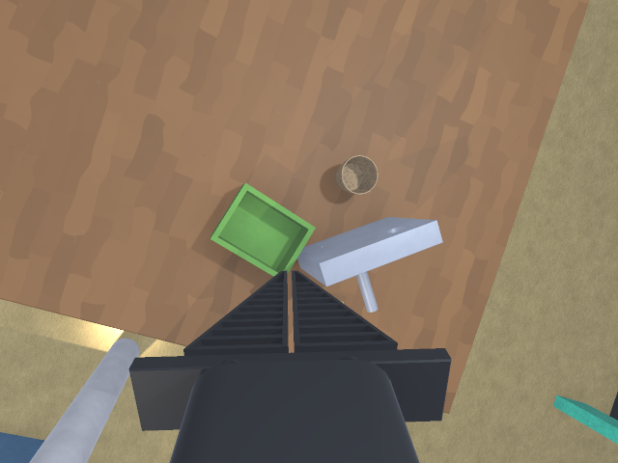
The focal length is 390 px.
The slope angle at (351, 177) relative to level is 0°.
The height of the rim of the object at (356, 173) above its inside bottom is 1.4 inches.
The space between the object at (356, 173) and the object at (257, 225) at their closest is 2.5 inches.
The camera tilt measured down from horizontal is 75°.
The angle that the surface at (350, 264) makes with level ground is 0°.
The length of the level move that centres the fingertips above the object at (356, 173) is 6.4 inches.
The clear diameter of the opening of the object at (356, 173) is 1.8 inches.
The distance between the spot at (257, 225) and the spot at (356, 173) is 5.9 inches.
